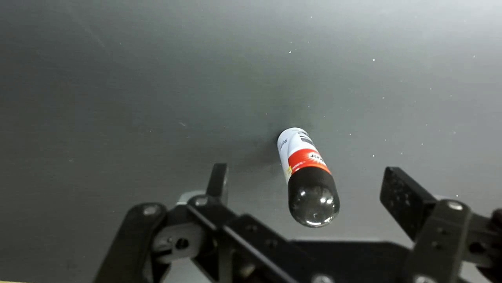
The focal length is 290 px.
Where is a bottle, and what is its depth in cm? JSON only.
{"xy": [312, 195], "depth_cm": 28.5}
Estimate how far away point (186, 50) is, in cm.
40.5
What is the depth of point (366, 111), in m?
0.441
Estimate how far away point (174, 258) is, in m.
0.112
